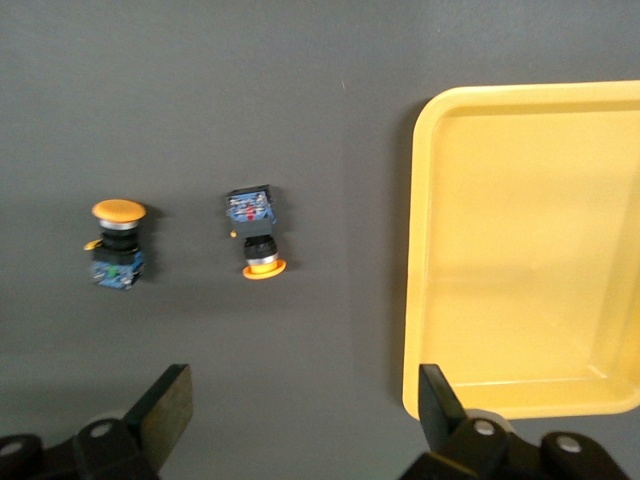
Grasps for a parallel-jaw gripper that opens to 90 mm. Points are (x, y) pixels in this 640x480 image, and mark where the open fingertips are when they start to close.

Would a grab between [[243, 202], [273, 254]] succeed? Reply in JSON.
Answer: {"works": false, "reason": "too_narrow"}

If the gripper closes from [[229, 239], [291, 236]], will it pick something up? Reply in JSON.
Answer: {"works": true}

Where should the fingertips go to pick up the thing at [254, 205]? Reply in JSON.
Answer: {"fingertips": [[229, 233], [289, 224]]}

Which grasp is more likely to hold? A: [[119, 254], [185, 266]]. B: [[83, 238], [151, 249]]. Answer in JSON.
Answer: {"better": "B", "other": "finger_hits_object"}

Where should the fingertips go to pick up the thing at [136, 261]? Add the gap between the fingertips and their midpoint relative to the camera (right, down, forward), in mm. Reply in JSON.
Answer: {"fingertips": [[83, 233], [152, 248]], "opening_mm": 64, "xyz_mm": [-188, 0, 354]}

